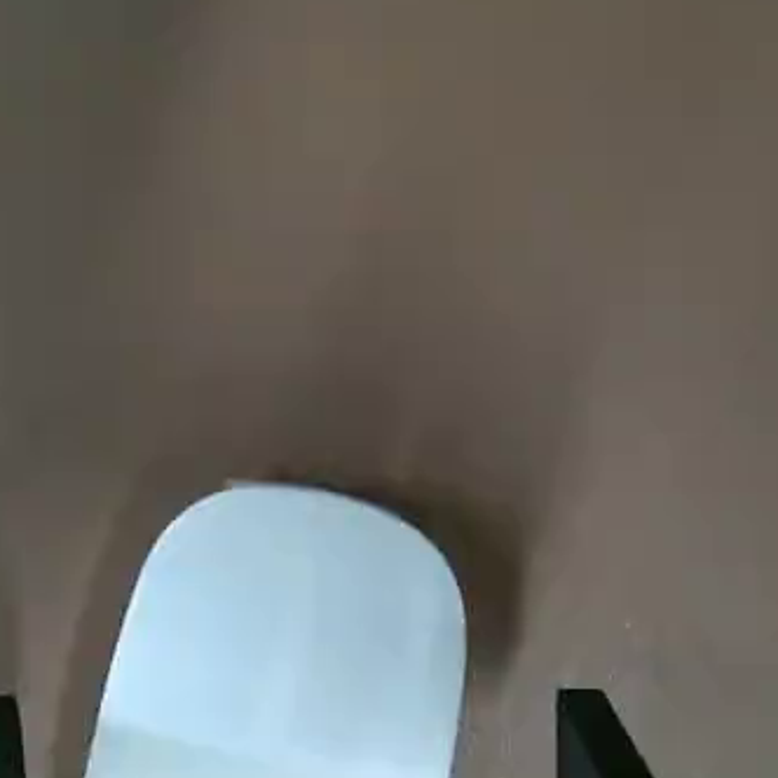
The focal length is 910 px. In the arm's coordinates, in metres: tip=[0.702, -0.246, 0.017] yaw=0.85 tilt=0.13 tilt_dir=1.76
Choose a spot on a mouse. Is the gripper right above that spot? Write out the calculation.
Mouse: pixel (275, 734)
Spot straight below the gripper: (297, 701)
Gap right in the image ≈ -0.004 m
Gap up in the image ≈ -0.005 m
Image right, in the arm's axes = (cos(yaw), sin(yaw)) = (cos(0.85), sin(0.85)) = (0.660, 0.751)
Image up, in the arm's axes = (-sin(yaw), cos(yaw)) = (-0.751, 0.660)
Move = gap right × image right + gap up × image up = -0.004 × (0.660, 0.751) + (-0.005) × (-0.751, 0.660) = (0.001, -0.006) m
Target = tip + move = (0.702, -0.246) + (0.001, -0.006) = (0.703, -0.252) m
Length of the move = √(0.001² + (-0.006)²) = 0.006 m
Lined up (within 0.02 m)? 0.006 < 0.02, so yes
